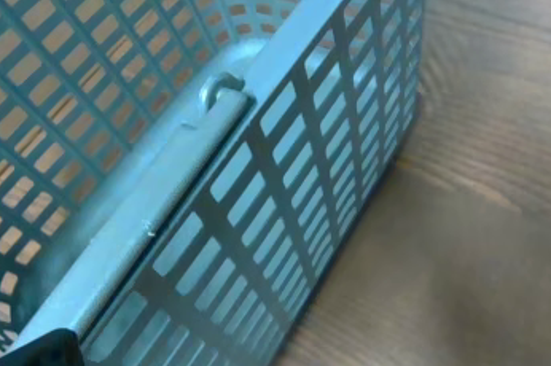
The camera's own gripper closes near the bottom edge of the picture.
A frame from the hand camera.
Input: Are the gripper fingertips closer than 20 centimeters to the basket seen at (117, 61)? Answer yes or no.
Output: no
